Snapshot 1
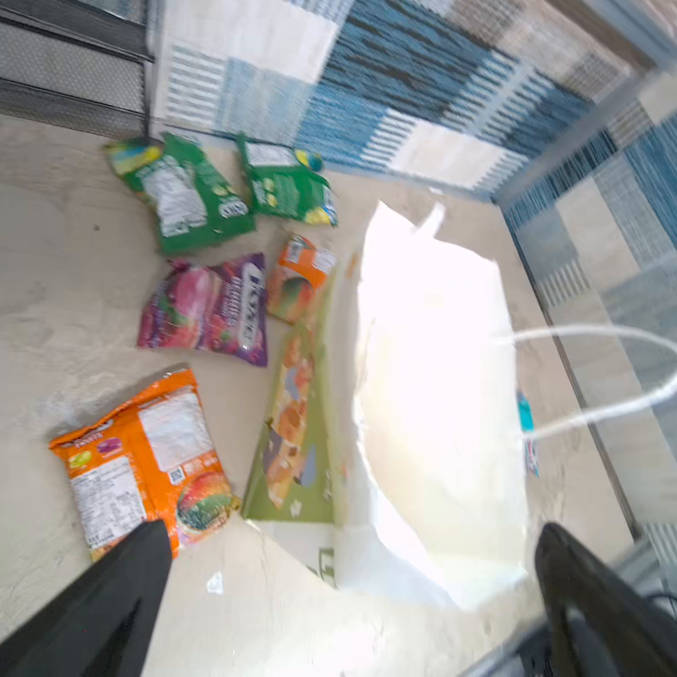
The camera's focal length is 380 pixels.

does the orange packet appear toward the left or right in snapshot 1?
left
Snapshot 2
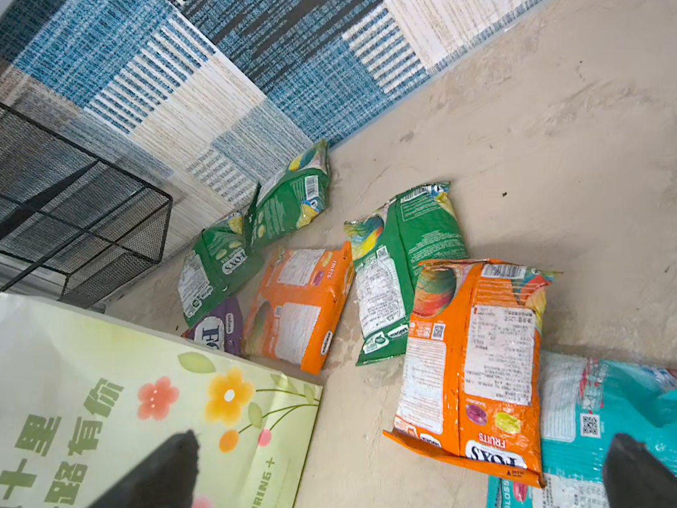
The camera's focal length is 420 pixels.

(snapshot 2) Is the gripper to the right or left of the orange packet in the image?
left
